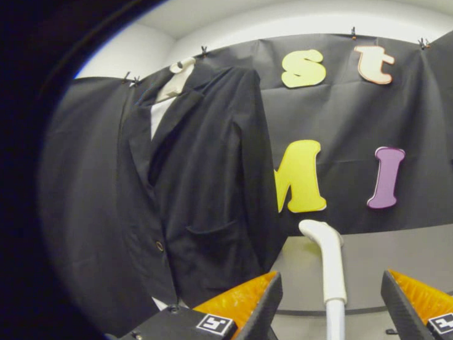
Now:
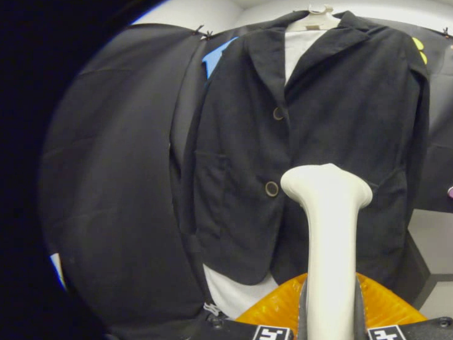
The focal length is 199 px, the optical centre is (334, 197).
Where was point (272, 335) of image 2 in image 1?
on the gripper
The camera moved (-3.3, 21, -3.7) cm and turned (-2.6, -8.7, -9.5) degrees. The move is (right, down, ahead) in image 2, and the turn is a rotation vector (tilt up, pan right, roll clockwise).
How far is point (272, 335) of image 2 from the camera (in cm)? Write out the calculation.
In image 1: it moves with the camera, so can't triangulate
Depth: about 5.8 cm
